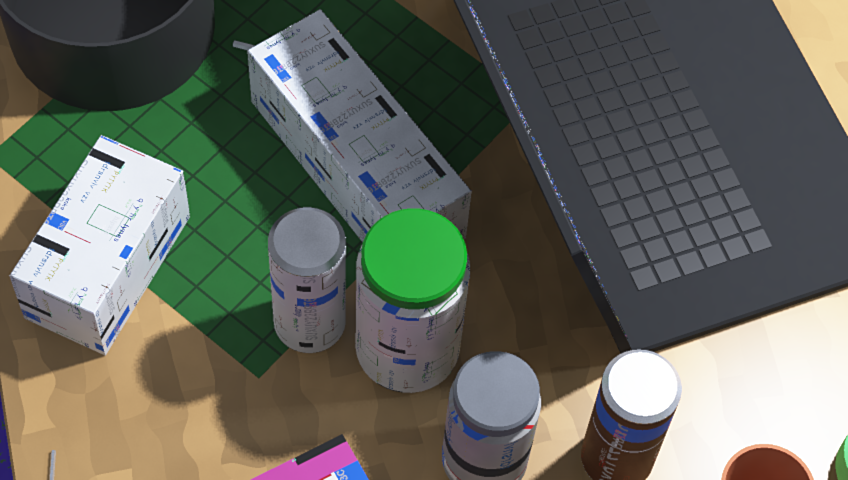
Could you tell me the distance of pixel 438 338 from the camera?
130.1 centimetres

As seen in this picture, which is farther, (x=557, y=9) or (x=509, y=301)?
(x=557, y=9)

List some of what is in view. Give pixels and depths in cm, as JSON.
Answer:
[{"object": "can", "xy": [308, 279], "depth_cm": 127.8}, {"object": "jar", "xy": [491, 418], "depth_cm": 123.4}]

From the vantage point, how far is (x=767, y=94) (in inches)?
58.92

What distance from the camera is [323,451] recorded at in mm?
1318

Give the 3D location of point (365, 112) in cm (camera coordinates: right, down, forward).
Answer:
(-4.3, -9.5, 140.1)

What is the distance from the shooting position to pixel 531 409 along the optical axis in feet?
4.060

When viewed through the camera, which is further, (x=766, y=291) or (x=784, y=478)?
(x=766, y=291)

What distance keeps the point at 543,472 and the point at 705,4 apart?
1.400ft

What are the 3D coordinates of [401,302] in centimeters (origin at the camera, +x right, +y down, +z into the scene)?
(-1.5, 4.1, 124.8)

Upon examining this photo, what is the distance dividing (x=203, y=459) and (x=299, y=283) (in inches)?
6.29

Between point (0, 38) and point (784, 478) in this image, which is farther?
point (0, 38)

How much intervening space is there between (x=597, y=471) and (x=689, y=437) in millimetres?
84

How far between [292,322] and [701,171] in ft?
1.142

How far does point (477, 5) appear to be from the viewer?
1.526 m

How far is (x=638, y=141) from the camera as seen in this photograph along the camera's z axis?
4.825ft

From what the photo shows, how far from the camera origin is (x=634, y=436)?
1.254 metres

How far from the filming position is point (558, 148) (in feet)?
4.810
